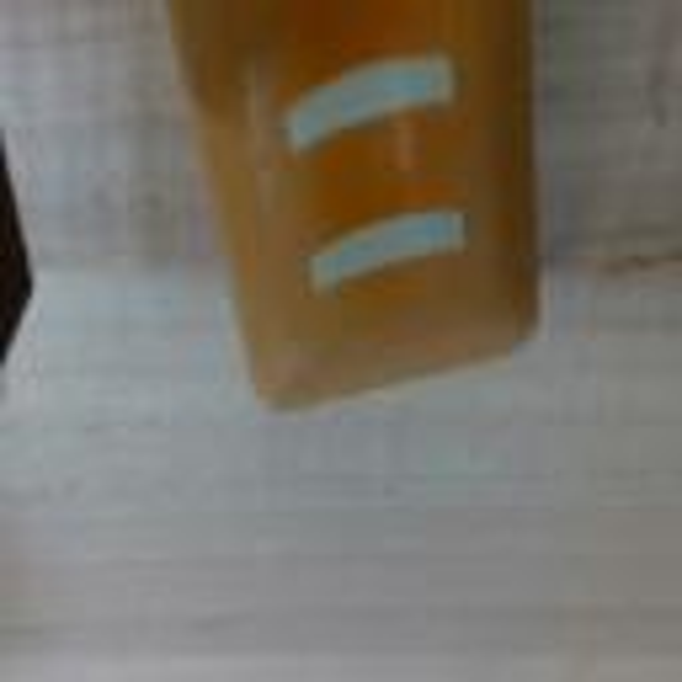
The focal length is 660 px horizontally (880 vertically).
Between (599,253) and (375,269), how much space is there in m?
0.048

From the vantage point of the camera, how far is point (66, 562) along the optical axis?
143mm

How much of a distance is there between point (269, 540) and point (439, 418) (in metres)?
0.042

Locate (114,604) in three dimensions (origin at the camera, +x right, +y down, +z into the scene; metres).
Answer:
(-0.051, 0.044, 0.148)

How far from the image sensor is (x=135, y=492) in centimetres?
13.7

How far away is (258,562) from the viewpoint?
145mm

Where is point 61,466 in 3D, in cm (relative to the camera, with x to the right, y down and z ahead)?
(-5.7, 1.9, 13.5)

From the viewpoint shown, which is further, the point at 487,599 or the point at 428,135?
the point at 487,599

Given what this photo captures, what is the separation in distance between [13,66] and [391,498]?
0.303 ft

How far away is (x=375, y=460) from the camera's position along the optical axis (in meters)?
0.136

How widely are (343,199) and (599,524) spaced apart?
3.30 inches

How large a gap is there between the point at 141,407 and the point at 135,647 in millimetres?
49

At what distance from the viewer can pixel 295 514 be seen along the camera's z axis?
0.461 feet

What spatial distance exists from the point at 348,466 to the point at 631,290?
6.0 cm

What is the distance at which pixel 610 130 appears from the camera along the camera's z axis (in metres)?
0.115

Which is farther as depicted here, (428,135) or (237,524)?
(237,524)

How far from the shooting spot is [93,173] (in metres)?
0.116

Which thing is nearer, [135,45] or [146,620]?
[135,45]

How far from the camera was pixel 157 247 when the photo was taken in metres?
0.121

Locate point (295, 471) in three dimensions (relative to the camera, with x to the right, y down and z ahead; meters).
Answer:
(-0.010, 0.021, 0.136)

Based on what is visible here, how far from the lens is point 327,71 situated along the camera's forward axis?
9.5 centimetres
